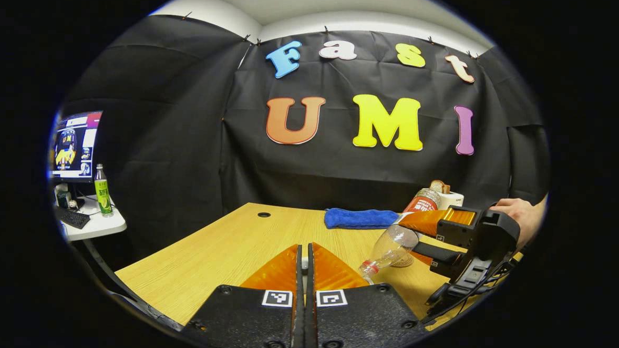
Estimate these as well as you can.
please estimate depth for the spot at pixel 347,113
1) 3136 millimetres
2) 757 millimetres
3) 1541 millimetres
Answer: 2) 757 millimetres
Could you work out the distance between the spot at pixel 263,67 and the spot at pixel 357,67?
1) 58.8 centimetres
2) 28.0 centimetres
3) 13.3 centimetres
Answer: 1) 58.8 centimetres
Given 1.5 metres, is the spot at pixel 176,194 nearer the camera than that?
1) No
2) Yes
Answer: 2) Yes
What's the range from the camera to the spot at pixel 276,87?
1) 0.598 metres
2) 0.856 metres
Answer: 2) 0.856 metres
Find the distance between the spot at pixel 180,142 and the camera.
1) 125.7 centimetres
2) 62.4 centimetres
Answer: 2) 62.4 centimetres
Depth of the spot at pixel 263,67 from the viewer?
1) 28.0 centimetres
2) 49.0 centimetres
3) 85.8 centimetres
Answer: 3) 85.8 centimetres
